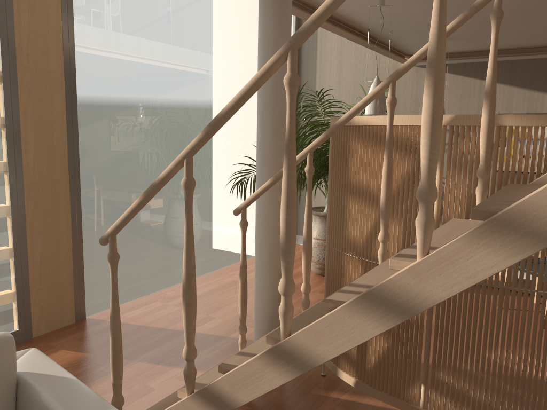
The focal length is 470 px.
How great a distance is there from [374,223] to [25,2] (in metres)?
2.78

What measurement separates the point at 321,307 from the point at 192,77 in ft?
11.2

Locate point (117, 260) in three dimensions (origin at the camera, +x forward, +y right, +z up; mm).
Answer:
(1962, -645, -229)

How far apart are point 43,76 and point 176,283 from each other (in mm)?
2322

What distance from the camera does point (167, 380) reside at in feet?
9.72

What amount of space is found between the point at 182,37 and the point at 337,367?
3342mm

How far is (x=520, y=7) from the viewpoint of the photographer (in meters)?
3.42

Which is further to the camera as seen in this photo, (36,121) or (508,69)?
(508,69)

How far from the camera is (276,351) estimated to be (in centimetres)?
154

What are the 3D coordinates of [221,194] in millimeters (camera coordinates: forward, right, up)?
(5295, -582, 116)

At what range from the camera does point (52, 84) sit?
346 centimetres

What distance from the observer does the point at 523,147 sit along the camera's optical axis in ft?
6.81

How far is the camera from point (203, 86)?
4869 millimetres

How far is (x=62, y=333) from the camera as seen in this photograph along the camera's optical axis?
362 cm

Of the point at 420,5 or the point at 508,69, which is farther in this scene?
the point at 508,69

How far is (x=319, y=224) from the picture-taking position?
5.09 m

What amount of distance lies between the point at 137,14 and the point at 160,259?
7.31 ft

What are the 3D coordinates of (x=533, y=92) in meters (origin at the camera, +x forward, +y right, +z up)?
(4.99, 2.74, 1.19)

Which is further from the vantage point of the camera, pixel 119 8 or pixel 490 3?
pixel 119 8

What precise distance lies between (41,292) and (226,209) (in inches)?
90.0

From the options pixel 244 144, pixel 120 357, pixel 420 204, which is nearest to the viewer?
pixel 420 204

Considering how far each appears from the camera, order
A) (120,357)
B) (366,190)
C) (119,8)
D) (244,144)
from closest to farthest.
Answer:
(120,357) < (366,190) < (119,8) < (244,144)

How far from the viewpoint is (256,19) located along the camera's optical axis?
5536mm
